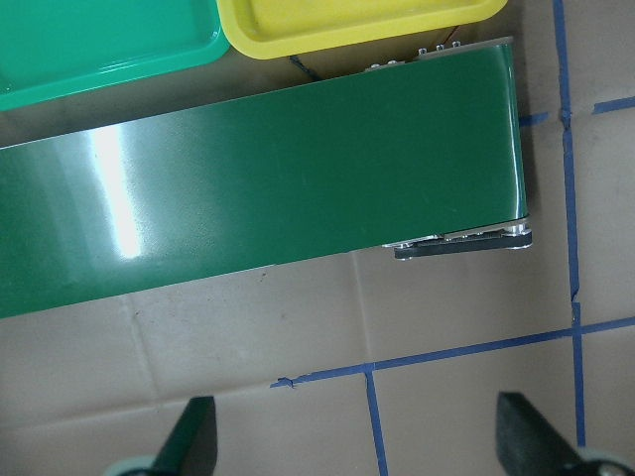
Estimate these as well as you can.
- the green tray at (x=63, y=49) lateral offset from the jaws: Left: 259 mm.
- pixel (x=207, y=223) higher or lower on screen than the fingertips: Higher.
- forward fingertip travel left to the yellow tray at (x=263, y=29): 298 mm.
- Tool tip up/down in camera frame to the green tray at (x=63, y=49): Up.
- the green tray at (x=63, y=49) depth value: 436 mm.
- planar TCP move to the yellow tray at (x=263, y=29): Left: 66 mm / up: 231 mm.
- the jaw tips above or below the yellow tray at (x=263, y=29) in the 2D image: Below.
